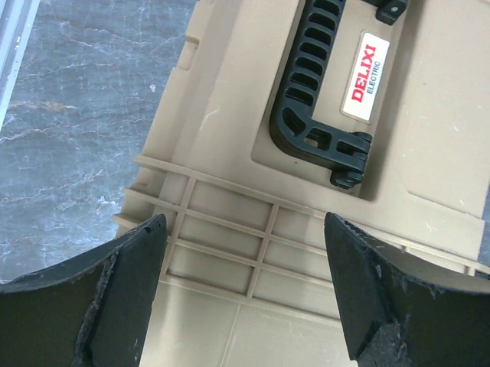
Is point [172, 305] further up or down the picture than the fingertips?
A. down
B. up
A.
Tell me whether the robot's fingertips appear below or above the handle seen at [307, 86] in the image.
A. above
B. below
B.
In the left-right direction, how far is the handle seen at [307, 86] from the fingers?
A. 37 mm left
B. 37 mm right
B.
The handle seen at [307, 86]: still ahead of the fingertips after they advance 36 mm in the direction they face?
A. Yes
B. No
A.
